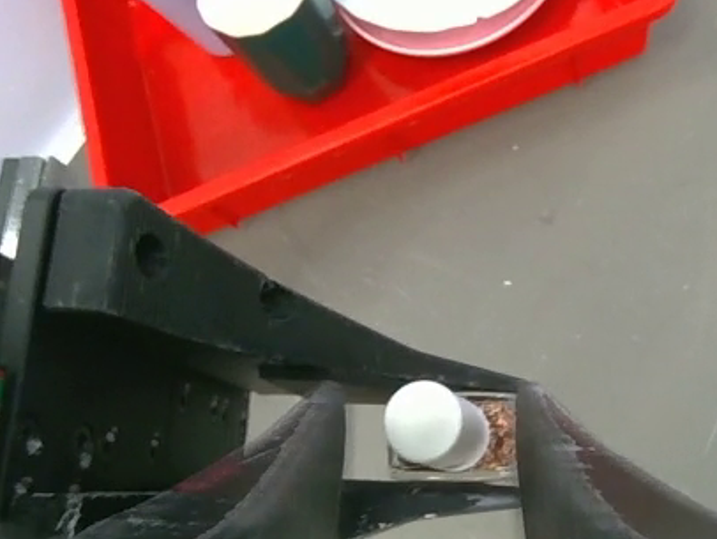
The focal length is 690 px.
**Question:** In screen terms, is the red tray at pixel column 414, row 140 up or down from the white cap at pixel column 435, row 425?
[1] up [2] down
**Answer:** 1

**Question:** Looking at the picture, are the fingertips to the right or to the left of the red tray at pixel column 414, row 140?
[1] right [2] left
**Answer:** 1

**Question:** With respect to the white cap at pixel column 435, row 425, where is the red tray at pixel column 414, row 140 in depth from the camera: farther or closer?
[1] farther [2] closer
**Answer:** 1

